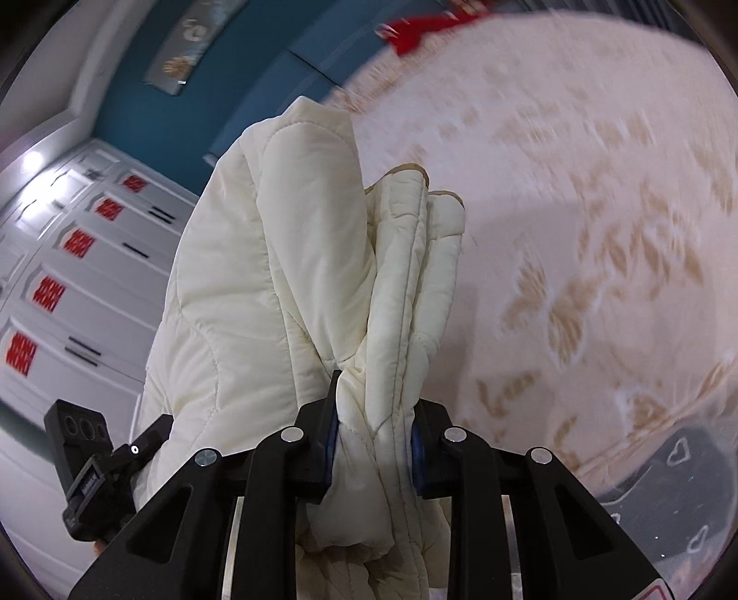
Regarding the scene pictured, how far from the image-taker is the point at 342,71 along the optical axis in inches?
50.00

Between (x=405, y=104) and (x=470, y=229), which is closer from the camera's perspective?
(x=470, y=229)

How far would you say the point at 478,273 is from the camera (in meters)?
0.315

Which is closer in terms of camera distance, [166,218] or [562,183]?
[562,183]

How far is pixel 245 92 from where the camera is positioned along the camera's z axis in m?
1.359

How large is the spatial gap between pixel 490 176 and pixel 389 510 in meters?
0.422

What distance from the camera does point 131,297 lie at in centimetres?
120.9

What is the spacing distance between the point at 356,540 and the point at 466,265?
1.038ft

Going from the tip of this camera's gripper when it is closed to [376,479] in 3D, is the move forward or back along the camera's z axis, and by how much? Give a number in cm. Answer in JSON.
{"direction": "back", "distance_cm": 4.9}

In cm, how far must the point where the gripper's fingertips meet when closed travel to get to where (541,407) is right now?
16.6

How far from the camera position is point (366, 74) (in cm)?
108.5

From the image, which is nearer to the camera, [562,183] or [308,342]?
[308,342]

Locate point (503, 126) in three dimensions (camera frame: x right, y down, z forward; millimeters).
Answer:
(231, -318, 381)

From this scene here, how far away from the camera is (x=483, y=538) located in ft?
0.133

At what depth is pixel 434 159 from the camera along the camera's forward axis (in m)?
0.496

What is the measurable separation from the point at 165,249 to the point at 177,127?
3.195ft

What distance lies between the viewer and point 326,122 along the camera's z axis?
0.109 meters

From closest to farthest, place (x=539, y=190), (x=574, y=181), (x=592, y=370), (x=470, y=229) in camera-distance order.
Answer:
1. (x=592, y=370)
2. (x=574, y=181)
3. (x=539, y=190)
4. (x=470, y=229)

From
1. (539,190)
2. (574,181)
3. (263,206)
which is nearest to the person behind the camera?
(263,206)

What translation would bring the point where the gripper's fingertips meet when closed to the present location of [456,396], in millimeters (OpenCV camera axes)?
(85, 49, 140)

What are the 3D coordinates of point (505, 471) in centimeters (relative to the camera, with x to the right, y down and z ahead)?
(3.7, 4.5, 6.4)

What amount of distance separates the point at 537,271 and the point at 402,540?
26.6 cm

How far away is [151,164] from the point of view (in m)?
1.632

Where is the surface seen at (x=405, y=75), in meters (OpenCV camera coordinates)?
(0.165, -1.108, 1.009)

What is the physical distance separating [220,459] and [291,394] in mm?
60

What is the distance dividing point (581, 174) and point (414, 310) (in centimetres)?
31.4

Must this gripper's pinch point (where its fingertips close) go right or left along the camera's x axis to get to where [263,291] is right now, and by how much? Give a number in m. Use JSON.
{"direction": "left", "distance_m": 0.054}
